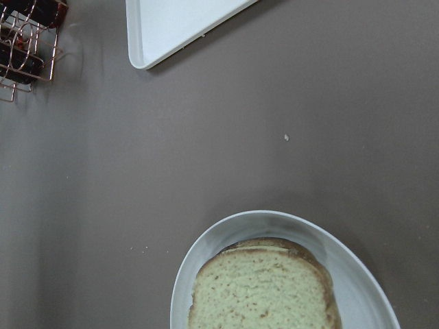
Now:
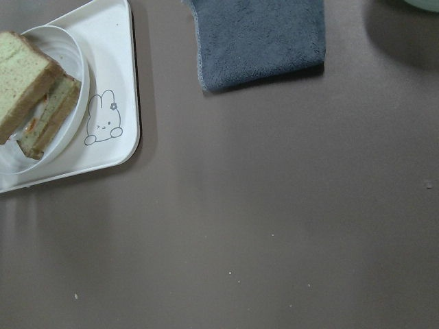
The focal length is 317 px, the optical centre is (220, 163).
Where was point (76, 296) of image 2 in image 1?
[286, 138]
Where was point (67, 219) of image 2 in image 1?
[260, 55]
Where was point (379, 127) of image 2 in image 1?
out of view
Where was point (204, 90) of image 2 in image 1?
out of view
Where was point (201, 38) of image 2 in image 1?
out of view
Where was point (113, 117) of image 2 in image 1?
out of view
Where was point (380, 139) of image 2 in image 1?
out of view
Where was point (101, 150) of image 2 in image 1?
out of view
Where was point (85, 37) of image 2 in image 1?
out of view
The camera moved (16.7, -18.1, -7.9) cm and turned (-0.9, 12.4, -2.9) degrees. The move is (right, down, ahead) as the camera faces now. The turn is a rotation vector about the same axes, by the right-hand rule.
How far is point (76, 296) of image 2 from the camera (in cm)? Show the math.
Match in image 1: (286, 138)
Lens distortion: small
Without the rotation = (286, 138) rotated by (0.9, -12.4, 2.9) degrees = (218, 135)
Disparity in y = 135 - 296 = -161 px
Pixels from centre = 135 - 163 = -28 px
Depth = (focal length · move down - pixels from centre · move ahead) / disparity = (317 · (-18.1) - (-28) · (-7.9)) / (-161) = (-5737.7 - 221.2) / (-161) = -5958.9 / (-161) = 37.0 cm
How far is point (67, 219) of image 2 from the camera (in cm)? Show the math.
Match in image 1: (260, 55)
Lens distortion: small
Without the rotation = (260, 55) rotated by (0.9, -12.4, 2.9) degrees = (197, 50)
Disparity in y = 50 - 219 = -169 px
Pixels from centre = 50 - 163 = -113 px
Depth = (focal length · move down - pixels from centre · move ahead) / disparity = (317 · (-18.1) - (-113) · (-7.9)) / (-169) = (-5737.7 - 892.7) / (-169) = -6630.4 / (-169) = 39.2 cm
